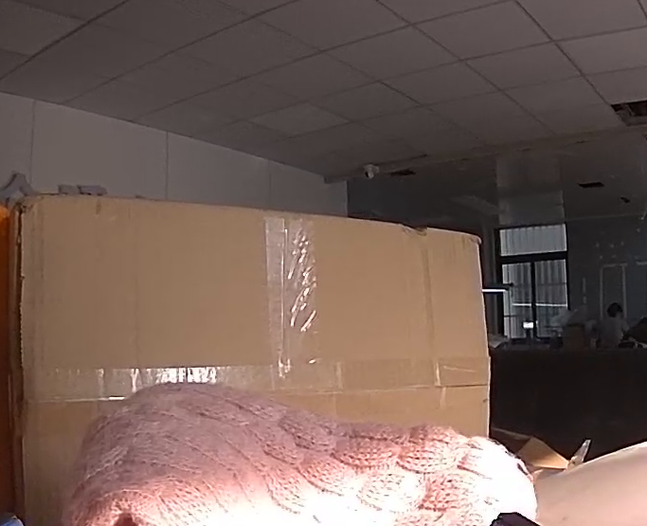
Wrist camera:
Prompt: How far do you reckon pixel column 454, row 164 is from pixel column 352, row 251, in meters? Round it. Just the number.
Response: 5.65

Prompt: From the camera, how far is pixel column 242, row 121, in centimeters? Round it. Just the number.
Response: 502

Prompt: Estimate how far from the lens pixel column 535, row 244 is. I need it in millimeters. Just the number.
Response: 6633

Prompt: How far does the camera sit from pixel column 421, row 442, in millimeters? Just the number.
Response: 314

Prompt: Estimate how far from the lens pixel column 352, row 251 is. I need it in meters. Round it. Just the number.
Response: 0.57

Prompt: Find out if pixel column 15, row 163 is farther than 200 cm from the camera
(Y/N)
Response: Y

